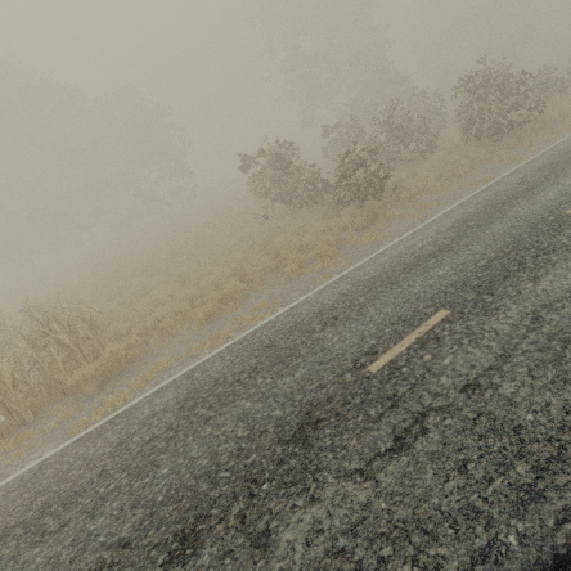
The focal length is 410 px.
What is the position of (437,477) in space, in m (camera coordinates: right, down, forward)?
(1.43, 1.81, 3.88)

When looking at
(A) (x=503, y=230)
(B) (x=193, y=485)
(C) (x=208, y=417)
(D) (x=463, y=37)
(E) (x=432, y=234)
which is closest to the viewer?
(B) (x=193, y=485)

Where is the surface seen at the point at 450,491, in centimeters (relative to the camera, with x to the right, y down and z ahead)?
(149, 186, 371)

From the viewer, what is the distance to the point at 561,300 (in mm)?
5740

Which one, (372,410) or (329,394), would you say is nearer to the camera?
(372,410)

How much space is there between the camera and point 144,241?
94.1 feet

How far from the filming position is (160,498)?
4.87m

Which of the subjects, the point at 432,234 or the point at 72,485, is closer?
the point at 72,485

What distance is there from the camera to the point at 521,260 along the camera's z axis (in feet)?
23.6

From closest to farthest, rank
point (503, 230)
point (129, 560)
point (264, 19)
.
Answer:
point (129, 560) → point (503, 230) → point (264, 19)

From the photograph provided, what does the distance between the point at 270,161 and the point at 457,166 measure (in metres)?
7.75

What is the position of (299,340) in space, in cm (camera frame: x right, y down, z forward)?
(24, 99, 741)

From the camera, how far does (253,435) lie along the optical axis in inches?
210

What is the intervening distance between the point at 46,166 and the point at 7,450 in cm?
3030

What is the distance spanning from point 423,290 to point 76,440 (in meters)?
6.62

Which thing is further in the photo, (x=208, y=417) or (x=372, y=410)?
(x=208, y=417)

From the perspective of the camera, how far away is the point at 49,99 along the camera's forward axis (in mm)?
33047

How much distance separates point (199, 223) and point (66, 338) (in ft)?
60.4

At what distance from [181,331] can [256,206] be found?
1725cm

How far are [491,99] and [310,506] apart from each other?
19046mm

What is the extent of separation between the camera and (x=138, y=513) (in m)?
4.76

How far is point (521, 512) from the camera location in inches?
132
